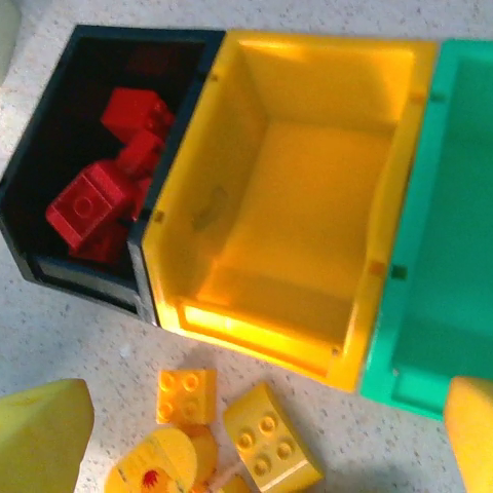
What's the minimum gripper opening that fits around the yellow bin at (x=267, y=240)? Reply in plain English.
About 12.2cm across.
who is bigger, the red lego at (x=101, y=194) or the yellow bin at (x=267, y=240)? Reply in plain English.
The yellow bin, at its longest.
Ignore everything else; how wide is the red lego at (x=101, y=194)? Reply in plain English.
Around 3.7cm, I'd say.
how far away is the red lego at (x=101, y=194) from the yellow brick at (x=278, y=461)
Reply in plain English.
Somewhere around 19.7cm.
